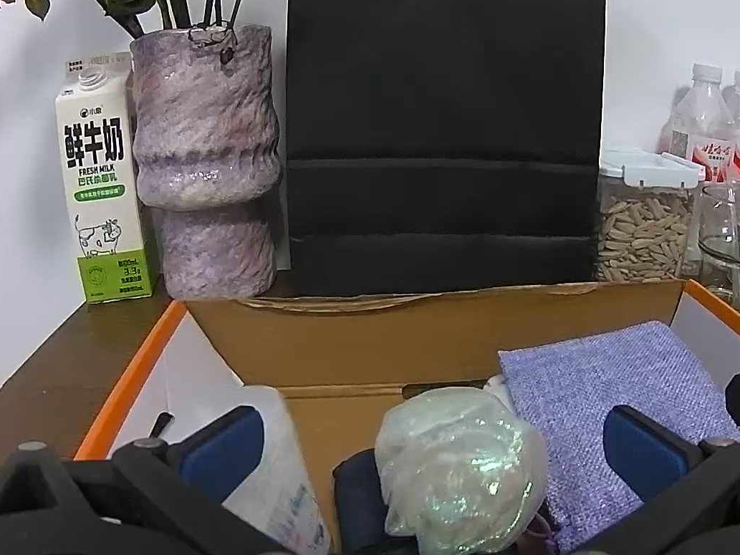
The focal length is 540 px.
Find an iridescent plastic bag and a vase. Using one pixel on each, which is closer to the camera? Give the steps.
Iridescent plastic bag: at (464, 473), depth ≈ 15.7 cm
Vase: at (205, 146), depth ≈ 38.3 cm
Compare the depths: 15.7 < 38.3
Answer: iridescent plastic bag
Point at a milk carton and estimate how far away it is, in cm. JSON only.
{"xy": [94, 123], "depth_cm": 39.2}
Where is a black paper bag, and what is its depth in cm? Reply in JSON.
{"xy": [448, 49], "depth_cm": 38.9}
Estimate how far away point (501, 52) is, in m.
0.39
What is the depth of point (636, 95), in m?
0.52
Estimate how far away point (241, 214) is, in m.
0.44
